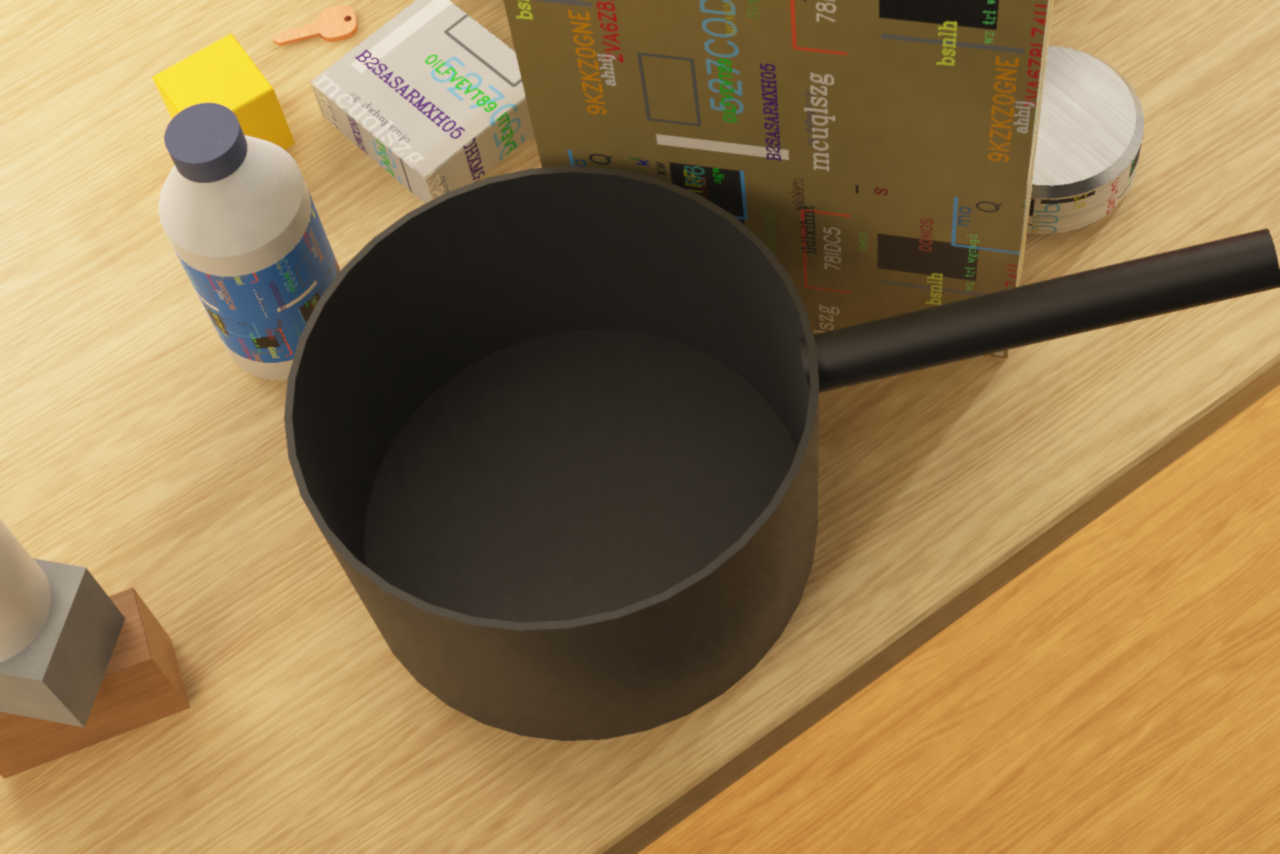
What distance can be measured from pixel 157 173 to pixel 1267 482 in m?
1.033

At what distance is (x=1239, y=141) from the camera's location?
916 mm

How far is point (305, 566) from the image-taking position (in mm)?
855

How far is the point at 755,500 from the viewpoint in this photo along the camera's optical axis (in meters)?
0.845

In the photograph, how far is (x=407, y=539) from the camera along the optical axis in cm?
85.2

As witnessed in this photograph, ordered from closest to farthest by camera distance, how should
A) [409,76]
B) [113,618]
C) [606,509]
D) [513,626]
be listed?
[513,626] < [113,618] < [606,509] < [409,76]

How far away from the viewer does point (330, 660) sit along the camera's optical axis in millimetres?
832

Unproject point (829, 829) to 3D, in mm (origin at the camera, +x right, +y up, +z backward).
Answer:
(145, -309, -1555)

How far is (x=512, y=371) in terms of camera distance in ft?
2.913

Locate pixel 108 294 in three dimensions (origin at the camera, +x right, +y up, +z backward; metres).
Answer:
(-0.245, 0.061, -0.935)

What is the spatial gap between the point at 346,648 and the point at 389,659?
0.063 feet

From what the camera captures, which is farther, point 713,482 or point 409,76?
point 409,76

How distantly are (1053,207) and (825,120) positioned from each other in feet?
0.545

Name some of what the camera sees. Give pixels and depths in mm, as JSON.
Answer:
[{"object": "key", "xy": [323, 27], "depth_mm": 998}, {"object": "pot", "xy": [615, 433], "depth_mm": 867}]

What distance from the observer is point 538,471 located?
862 millimetres

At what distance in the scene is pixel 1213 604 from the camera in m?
1.615

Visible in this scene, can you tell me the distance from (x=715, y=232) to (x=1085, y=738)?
89.5cm

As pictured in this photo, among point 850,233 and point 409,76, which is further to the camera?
point 409,76
